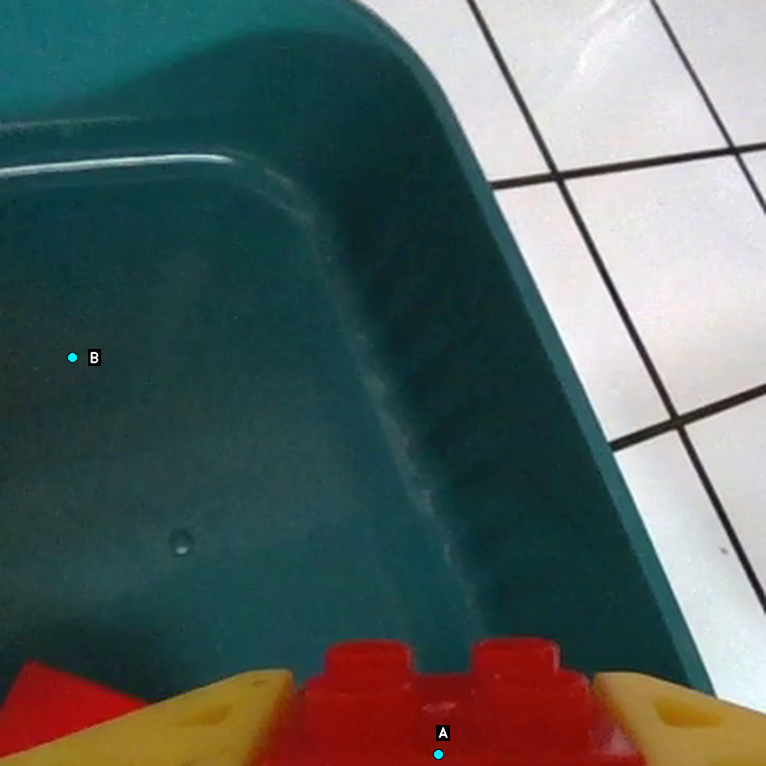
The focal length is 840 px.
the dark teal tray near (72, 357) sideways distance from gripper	9.2 centimeters to the left
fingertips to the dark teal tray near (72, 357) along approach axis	12.5 centimeters
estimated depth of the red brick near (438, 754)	7.0 centimeters
